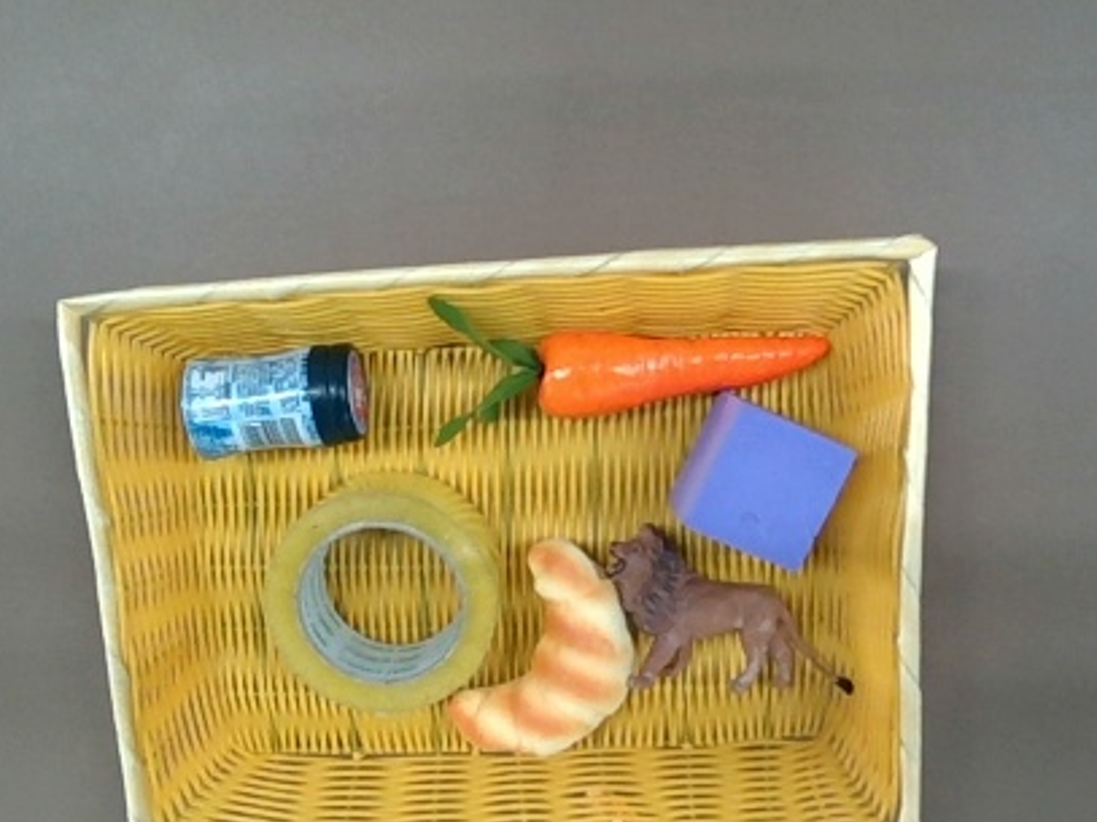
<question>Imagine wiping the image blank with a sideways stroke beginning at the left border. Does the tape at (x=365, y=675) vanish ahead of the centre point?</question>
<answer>Yes.</answer>
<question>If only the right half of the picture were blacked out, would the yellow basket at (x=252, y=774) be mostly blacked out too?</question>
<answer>No.</answer>
